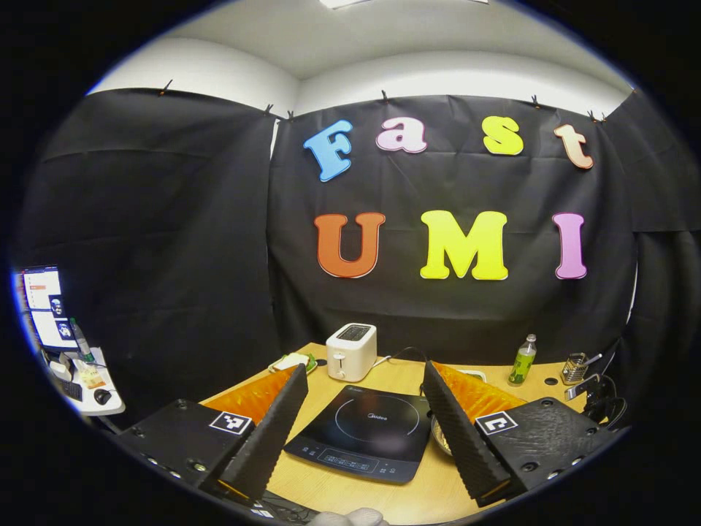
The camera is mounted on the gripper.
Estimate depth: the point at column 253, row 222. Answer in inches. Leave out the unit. 42.3
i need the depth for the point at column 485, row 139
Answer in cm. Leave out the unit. 76.8
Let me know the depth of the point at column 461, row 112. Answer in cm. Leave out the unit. 78.9
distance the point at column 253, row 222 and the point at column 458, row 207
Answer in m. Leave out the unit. 0.945
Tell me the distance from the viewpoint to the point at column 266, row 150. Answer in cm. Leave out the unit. 111.7
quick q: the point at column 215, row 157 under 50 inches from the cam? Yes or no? Yes.
